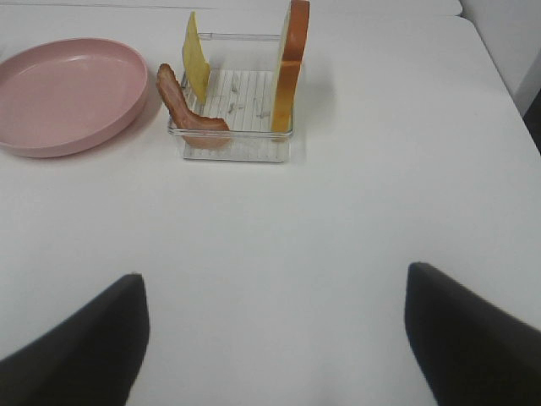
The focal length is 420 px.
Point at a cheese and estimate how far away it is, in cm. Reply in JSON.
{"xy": [196, 67], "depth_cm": 52.5}
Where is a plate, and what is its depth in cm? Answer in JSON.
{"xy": [72, 93], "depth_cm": 54.3}
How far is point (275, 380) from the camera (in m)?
0.329
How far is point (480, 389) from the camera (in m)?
0.083
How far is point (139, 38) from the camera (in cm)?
63.1
